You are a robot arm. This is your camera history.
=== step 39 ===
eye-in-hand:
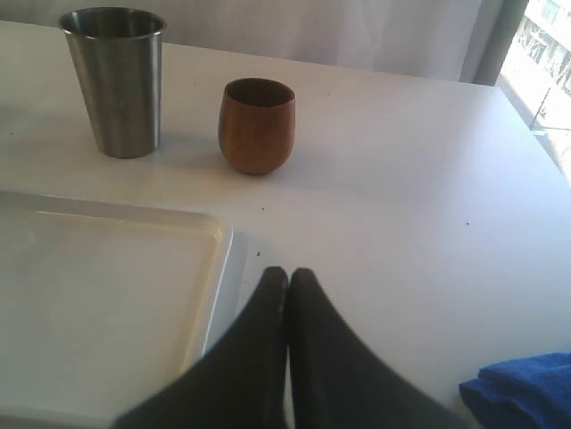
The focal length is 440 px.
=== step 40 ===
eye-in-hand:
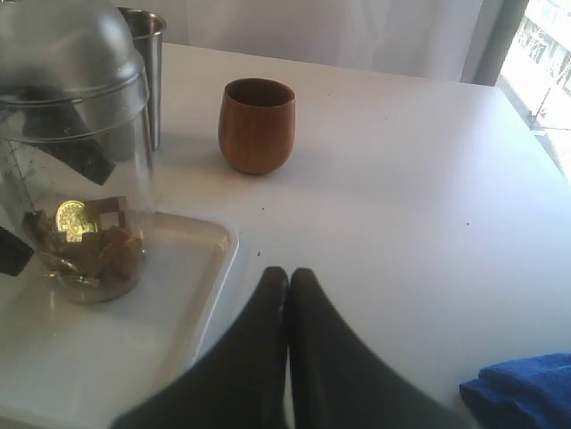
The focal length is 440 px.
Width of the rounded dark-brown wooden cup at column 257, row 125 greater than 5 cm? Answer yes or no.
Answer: yes
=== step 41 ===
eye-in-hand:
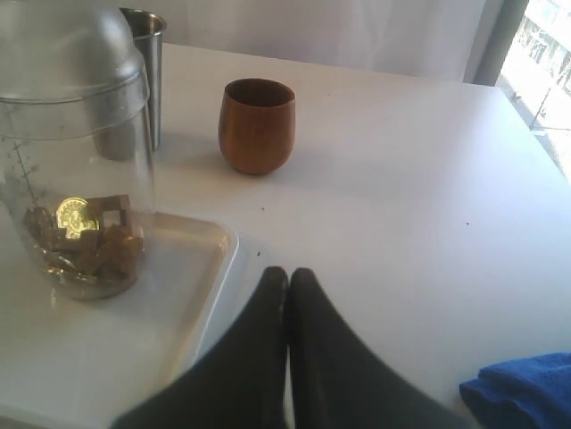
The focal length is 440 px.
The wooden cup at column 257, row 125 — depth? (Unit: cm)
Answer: Around 39.6 cm.
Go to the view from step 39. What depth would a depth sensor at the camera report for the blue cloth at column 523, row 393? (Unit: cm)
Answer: Close to 23.9 cm.
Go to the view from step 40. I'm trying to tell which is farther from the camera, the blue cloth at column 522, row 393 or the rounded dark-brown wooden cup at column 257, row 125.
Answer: Probably the rounded dark-brown wooden cup.
